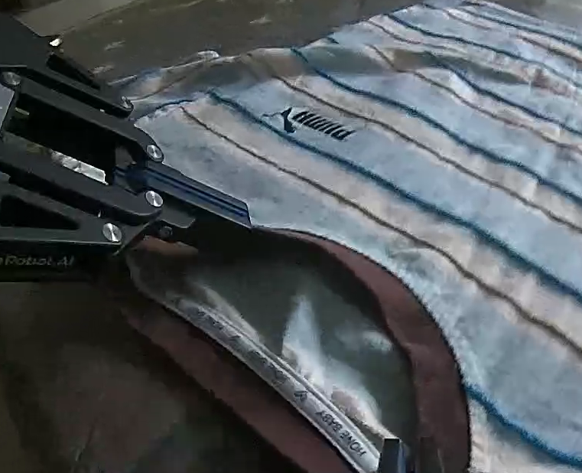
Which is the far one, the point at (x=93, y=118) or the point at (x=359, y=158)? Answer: the point at (x=359, y=158)
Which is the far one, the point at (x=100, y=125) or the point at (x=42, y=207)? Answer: the point at (x=100, y=125)
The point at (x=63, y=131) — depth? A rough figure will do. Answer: 207 millimeters
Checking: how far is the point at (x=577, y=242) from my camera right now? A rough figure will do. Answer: 237 millimeters
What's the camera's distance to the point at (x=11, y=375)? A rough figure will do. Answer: 225 millimeters
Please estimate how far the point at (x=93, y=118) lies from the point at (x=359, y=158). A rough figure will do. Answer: 145 millimeters
